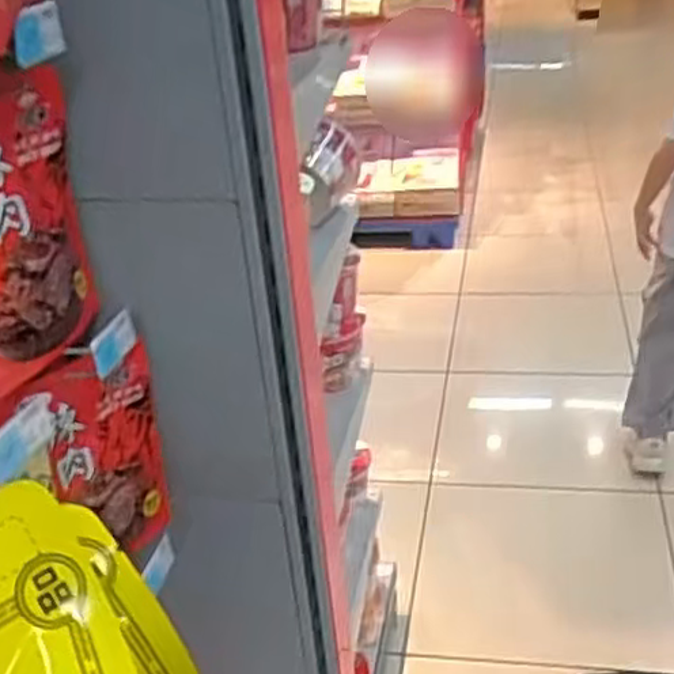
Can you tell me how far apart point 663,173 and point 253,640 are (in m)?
1.849

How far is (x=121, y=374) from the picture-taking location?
100.8cm

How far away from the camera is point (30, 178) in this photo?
868 mm

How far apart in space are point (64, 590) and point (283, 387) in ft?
2.636

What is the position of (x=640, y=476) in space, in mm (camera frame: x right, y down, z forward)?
(873, 401, 2524)

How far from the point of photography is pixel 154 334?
106.4cm

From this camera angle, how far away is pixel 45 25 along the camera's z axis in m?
0.777

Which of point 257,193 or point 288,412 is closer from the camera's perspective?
point 257,193

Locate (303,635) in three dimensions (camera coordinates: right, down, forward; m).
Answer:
(-0.048, 0.435, 1.287)

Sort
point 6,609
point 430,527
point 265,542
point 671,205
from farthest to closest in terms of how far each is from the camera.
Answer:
1. point 671,205
2. point 430,527
3. point 265,542
4. point 6,609

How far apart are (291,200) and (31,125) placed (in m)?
0.465

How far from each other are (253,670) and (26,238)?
75.2 centimetres

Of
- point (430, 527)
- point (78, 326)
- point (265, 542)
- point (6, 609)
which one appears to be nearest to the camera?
point (6, 609)

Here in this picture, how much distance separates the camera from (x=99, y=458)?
1031 millimetres

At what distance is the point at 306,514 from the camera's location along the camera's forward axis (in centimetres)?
118.5

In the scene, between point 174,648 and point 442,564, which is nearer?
point 174,648

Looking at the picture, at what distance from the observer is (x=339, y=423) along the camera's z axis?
63.45 inches

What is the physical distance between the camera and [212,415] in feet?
3.707

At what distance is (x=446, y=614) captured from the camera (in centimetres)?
222.0

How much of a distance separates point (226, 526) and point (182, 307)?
0.326 meters

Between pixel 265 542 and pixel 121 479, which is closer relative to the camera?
pixel 121 479

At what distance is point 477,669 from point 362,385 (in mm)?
782

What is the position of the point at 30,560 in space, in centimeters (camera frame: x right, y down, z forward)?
(-9.4, 6.9, 27.5)
